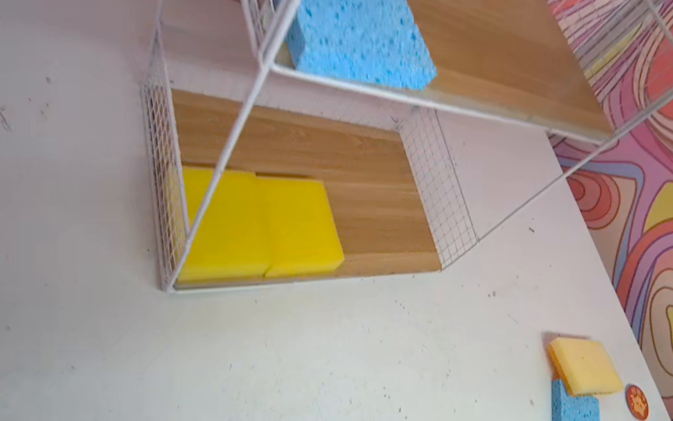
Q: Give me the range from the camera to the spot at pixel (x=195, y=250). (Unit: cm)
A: approx. 37.7 cm
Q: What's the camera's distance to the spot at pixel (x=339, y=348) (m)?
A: approx. 0.431 m
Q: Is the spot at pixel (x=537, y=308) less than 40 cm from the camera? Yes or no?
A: no
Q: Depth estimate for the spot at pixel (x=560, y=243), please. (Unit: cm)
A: approx. 69.2 cm
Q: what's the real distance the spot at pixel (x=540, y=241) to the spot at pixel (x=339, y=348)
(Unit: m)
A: approx. 0.409 m
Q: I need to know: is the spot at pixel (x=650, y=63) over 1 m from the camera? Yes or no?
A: no
